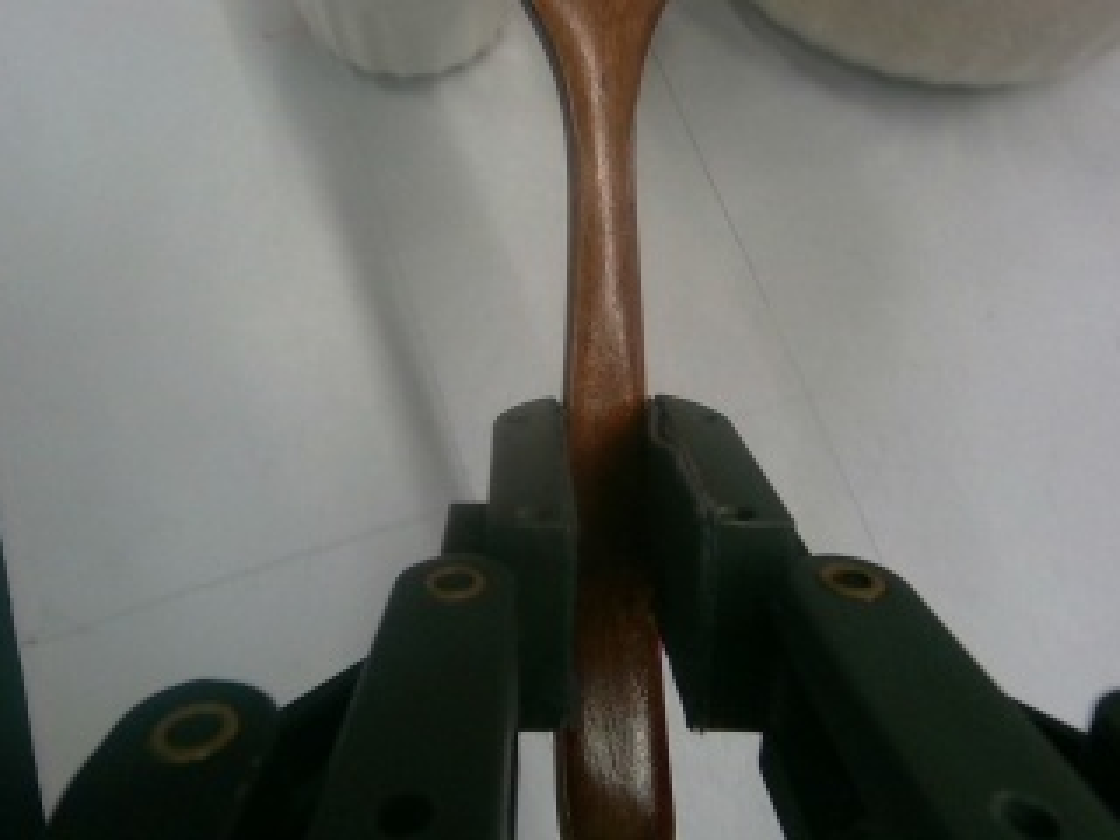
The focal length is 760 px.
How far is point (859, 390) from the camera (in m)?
0.20
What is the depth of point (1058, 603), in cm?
19.4
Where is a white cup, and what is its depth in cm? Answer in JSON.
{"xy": [400, 40], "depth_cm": 20.1}
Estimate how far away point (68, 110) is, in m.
0.21
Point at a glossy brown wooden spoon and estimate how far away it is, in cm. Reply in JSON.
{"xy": [603, 393], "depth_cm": 9.6}
